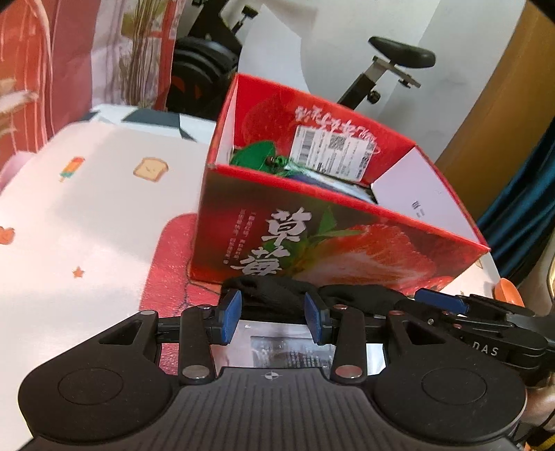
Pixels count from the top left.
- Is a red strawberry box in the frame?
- yes
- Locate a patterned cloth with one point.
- (87, 208)
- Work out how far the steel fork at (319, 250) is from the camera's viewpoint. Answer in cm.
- No steel fork in view, so I can't say.
